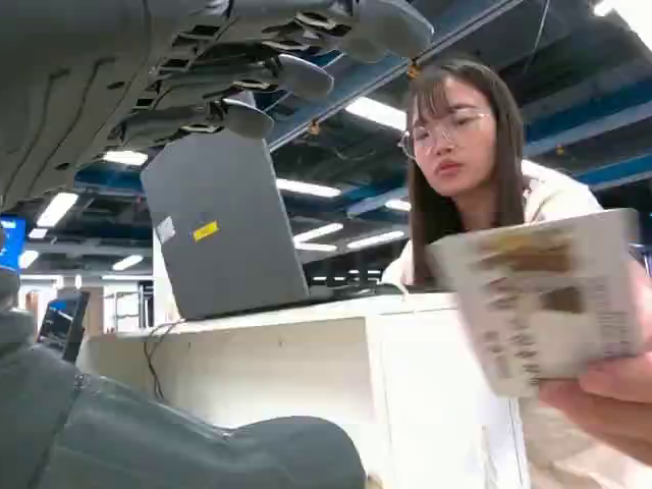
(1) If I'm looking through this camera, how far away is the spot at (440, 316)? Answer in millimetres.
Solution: 411 mm
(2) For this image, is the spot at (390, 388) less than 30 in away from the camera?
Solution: yes
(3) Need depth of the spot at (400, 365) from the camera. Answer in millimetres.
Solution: 368 mm
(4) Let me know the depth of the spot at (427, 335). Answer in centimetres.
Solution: 39.4 cm
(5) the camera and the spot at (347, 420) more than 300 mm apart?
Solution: yes
